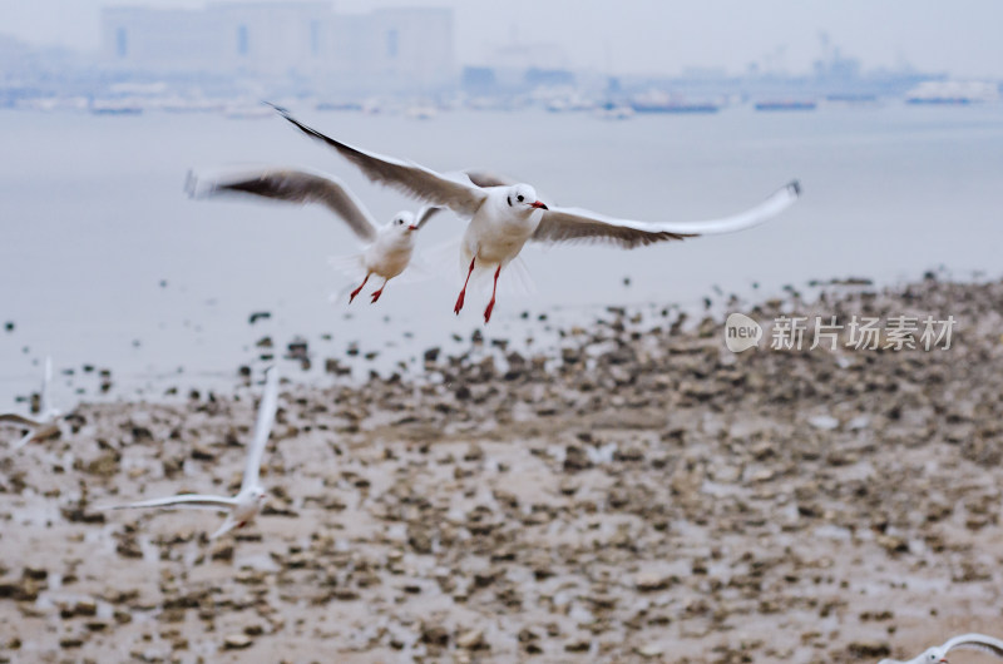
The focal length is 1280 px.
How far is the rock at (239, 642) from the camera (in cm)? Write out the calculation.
Edges: (223, 642), (253, 641)
Physical size ≈ 31.0 cm
Size in the image = √((253 − 223)² + (642 − 641)²) = 30 px
Distance from the camera = focal length × physical size ÷ size in the image = 1280 × 31.0 ÷ 30 = 1322.7 cm
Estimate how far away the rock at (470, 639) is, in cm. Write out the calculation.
Edges: (456, 644), (488, 644)
Physical size ≈ 34.0 cm
Size in the image = 488 − 456 = 32 px
Distance from the camera = focal length × physical size ÷ size in the image = 1280 × 34.0 ÷ 32 = 1360.0 cm
